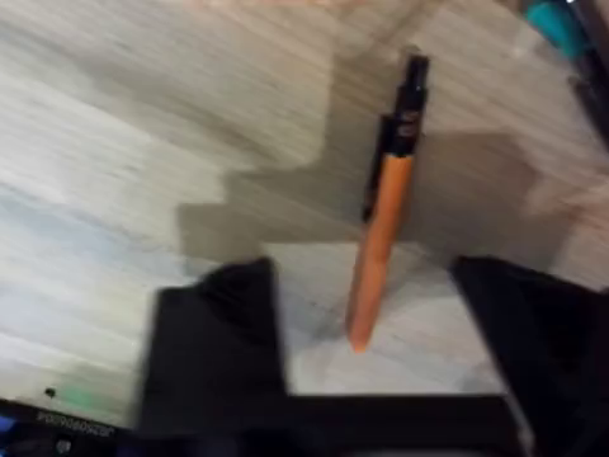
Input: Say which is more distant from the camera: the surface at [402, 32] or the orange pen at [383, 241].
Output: orange pen at [383, 241]
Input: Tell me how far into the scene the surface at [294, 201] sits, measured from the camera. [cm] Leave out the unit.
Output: 18.7
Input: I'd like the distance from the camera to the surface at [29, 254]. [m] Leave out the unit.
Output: 0.191
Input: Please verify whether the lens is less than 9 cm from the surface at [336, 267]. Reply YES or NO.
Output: NO
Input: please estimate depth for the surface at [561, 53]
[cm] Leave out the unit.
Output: 16.0
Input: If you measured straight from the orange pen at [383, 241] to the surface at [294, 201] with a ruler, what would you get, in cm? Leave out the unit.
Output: 4.0
